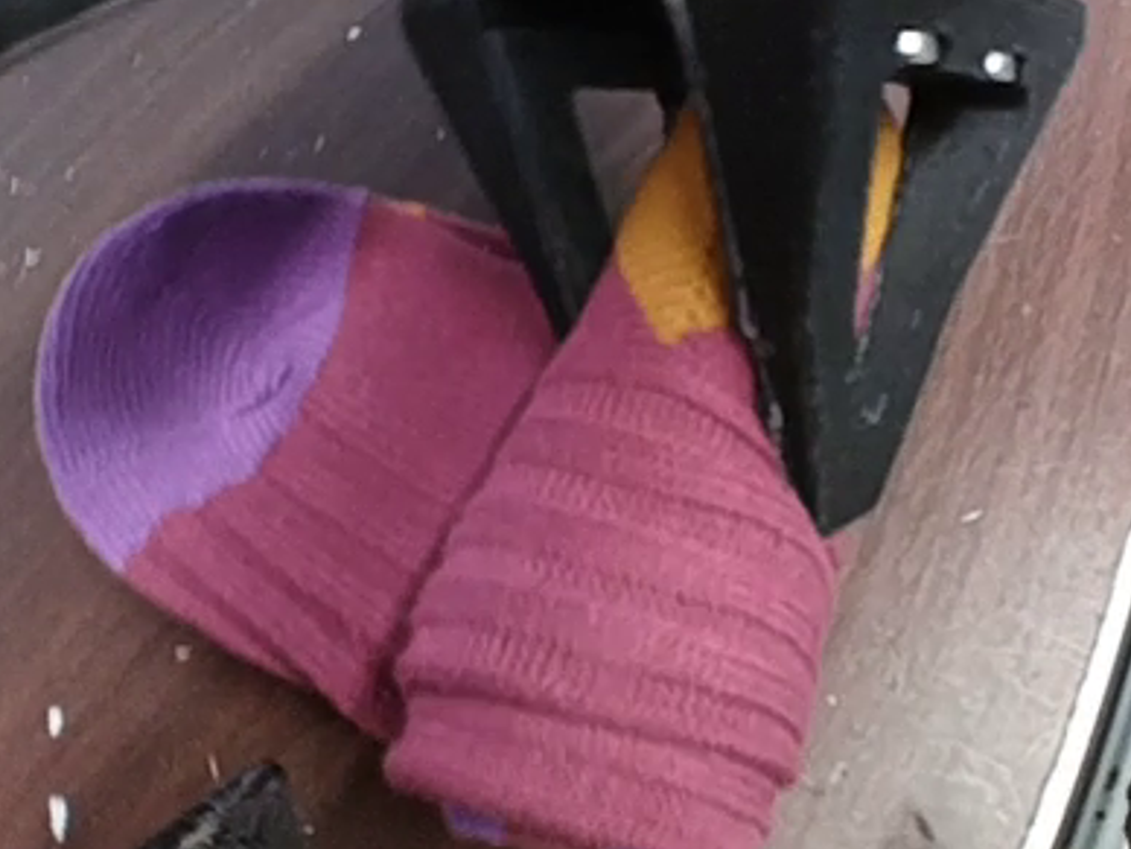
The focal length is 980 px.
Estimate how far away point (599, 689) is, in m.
0.094
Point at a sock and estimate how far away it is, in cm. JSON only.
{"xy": [607, 669], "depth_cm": 9.6}
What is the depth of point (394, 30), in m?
0.220
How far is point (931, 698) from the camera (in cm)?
13.7
